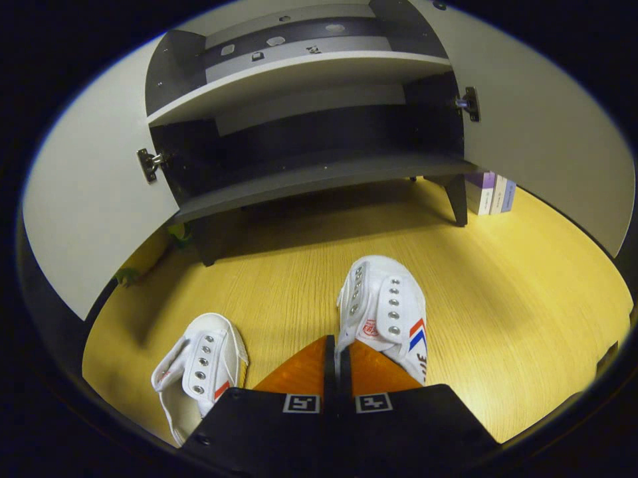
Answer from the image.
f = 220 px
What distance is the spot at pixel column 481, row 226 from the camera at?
The spot at pixel column 481, row 226 sits about 0.305 m away.
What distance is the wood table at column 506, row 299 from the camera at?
The wood table at column 506, row 299 sits about 0.177 m away.
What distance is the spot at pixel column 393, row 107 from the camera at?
The spot at pixel column 393, row 107 sits about 0.407 m away.
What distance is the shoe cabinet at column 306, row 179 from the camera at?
The shoe cabinet at column 306, row 179 sits about 0.264 m away.
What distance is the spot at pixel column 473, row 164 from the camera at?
The spot at pixel column 473, row 164 sits about 0.219 m away.
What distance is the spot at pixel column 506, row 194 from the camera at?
The spot at pixel column 506, row 194 sits about 0.294 m away.
